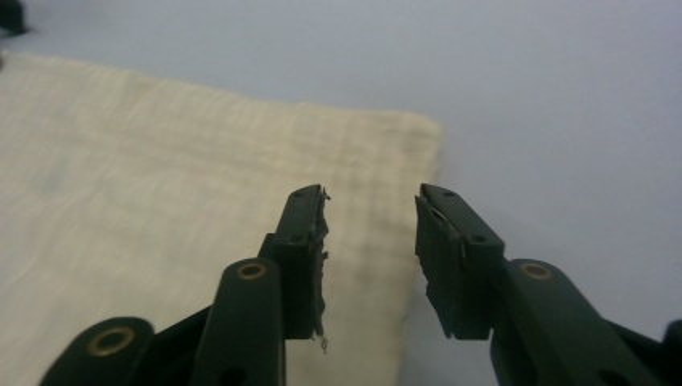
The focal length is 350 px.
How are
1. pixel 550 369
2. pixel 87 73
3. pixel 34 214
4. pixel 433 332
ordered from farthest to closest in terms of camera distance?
pixel 87 73 > pixel 34 214 > pixel 433 332 > pixel 550 369

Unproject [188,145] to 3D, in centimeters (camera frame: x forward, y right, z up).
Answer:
(16.6, -7.2, 2.2)

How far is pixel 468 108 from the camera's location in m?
0.163

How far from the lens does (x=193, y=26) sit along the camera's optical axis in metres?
0.216

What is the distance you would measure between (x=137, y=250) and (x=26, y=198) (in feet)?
0.230

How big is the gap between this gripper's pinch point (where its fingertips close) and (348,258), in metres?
0.029

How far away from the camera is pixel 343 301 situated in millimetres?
126

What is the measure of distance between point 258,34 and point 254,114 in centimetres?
6.5

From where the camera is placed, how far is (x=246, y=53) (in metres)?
0.197

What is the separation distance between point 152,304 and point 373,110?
0.125 metres

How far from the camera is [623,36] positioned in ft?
0.575

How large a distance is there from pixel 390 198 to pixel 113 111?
0.503 feet

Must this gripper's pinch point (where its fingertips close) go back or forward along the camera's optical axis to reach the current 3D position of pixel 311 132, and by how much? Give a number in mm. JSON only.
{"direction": "forward", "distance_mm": 50}

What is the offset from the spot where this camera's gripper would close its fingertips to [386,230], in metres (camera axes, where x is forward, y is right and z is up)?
(0.025, 0.009, -0.008)

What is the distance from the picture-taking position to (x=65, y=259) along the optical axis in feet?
0.481

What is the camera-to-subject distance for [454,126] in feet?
0.520

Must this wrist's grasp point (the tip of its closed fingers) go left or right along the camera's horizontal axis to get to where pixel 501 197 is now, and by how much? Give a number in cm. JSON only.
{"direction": "right", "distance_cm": 5.6}

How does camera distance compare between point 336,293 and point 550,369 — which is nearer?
point 550,369

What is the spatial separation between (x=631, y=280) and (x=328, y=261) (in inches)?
4.20

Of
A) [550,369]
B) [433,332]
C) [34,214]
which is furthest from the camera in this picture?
[34,214]

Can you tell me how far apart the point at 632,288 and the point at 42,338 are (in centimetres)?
21.5

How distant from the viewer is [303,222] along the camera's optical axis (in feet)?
0.266

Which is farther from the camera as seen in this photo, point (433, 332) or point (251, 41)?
point (251, 41)

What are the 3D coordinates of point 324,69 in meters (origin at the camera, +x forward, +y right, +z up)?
(0.184, -0.009, 0.065)

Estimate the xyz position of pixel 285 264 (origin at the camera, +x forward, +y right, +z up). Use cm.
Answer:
(7.2, -1.1, -1.5)

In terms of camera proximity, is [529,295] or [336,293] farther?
[336,293]

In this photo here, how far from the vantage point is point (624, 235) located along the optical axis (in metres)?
0.128
